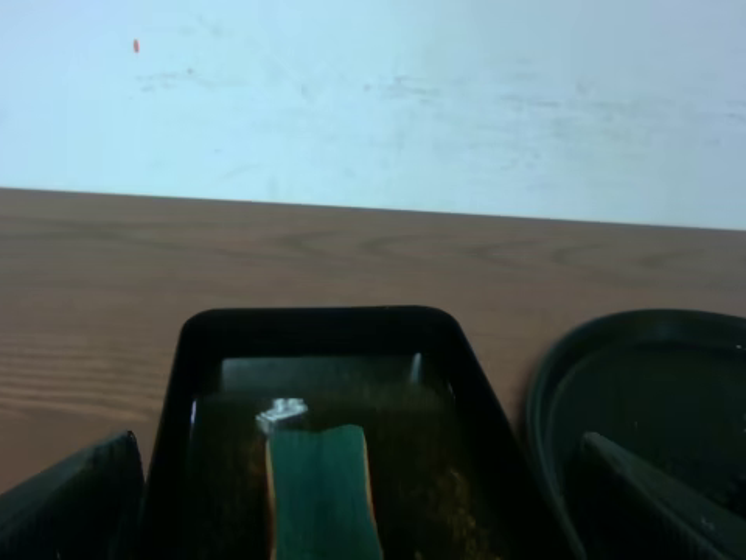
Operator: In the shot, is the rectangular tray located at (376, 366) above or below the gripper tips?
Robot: above
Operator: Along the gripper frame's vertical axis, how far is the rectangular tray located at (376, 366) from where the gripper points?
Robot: 0.144 m down
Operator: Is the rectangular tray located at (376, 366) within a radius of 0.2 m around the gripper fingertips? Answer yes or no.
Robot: no
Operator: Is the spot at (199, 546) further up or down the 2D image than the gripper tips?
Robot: down
